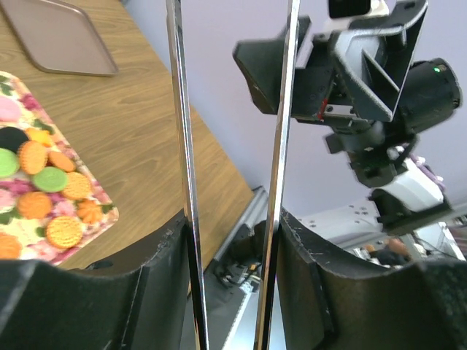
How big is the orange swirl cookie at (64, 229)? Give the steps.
Real span: about 4.8 cm
Endpoints: (64, 216), (64, 249)
Span in the image = 249 - 216 = 33 px
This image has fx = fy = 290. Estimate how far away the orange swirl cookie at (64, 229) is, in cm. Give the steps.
Depth = focal length * real span / span in the image = 290 * 4.8 / 33 = 42.2 cm
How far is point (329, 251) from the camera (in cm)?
8.6
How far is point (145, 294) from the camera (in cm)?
7.0
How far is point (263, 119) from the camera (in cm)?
84.6
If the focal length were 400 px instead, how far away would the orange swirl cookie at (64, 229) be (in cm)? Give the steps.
Depth = focal length * real span / span in the image = 400 * 4.8 / 33 = 58.2 cm
